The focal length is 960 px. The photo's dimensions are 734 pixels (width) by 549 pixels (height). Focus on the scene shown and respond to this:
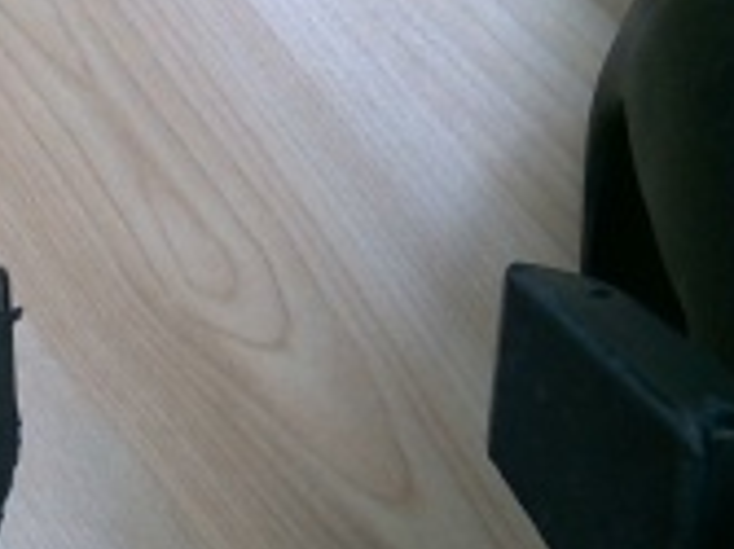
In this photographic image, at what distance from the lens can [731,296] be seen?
12.1 centimetres

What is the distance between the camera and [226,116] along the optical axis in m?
0.194

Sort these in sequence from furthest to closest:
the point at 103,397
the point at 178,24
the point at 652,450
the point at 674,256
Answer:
the point at 178,24 > the point at 103,397 > the point at 674,256 > the point at 652,450

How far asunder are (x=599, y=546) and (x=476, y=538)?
0.098 m

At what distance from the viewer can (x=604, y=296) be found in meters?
0.099

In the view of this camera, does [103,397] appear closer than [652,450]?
No

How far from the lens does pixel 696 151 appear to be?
0.432ft

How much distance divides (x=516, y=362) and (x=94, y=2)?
137 mm

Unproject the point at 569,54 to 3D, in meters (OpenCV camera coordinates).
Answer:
(0.040, -0.046, 0.209)

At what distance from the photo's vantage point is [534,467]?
9.9cm

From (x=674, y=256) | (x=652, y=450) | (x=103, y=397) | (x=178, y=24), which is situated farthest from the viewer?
(x=178, y=24)

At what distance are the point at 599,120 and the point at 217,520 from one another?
9.8 cm

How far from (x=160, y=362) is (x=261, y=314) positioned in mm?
22

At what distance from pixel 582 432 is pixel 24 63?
0.147 m

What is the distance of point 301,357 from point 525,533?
0.052m

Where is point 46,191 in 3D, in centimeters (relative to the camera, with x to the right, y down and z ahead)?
(-6.4, -1.7, 18.5)

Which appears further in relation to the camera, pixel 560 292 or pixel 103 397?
pixel 103 397

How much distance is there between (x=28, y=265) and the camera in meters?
0.180

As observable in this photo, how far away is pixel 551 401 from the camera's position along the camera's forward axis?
0.095 meters

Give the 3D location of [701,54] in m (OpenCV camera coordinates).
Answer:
(0.043, -0.029, 0.138)

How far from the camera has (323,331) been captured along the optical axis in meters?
0.187

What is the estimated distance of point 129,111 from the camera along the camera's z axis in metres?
0.191

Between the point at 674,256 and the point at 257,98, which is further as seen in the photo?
the point at 257,98
